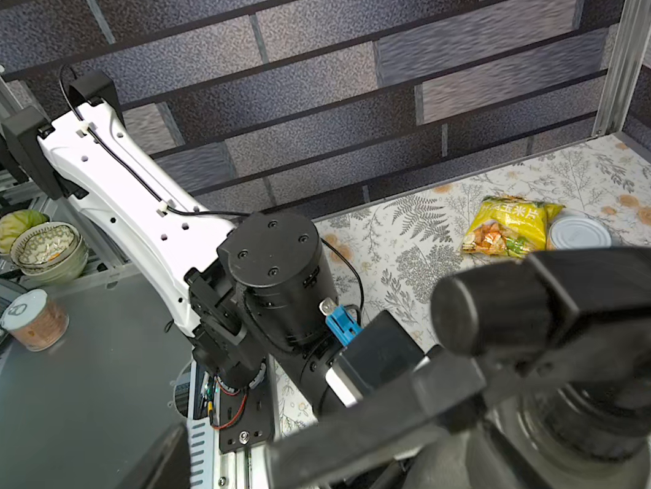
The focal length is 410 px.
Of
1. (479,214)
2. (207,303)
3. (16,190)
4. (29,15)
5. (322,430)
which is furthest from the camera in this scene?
(16,190)

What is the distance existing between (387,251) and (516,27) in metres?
0.41

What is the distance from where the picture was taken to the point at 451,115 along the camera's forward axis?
758 millimetres

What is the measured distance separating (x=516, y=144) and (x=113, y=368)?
83.4 centimetres

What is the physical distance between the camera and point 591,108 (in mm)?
812

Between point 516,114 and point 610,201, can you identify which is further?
point 516,114

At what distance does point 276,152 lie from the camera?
2.419 ft

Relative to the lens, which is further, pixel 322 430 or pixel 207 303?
pixel 207 303

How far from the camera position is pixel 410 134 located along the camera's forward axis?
768 millimetres

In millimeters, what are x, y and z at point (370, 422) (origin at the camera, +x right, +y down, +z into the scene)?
(10, 38, 99)

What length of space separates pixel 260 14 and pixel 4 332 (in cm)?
66.0

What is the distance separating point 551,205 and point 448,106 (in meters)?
0.24

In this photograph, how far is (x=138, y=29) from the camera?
56.3cm

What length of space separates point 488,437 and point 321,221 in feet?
2.32

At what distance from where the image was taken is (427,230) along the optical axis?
0.72m

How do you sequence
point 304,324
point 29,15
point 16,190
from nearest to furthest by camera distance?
1. point 304,324
2. point 29,15
3. point 16,190

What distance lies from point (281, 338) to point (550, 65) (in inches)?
28.69

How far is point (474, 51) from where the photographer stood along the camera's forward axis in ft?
2.23

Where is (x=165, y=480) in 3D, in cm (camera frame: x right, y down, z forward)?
(-3.1, 4.2, 8.4)

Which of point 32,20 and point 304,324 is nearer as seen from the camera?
point 304,324

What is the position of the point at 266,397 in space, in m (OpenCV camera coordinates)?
(-0.079, 0.191, 0.579)

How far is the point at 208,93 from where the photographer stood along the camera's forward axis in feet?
2.11

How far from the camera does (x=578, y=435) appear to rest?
0.12 m
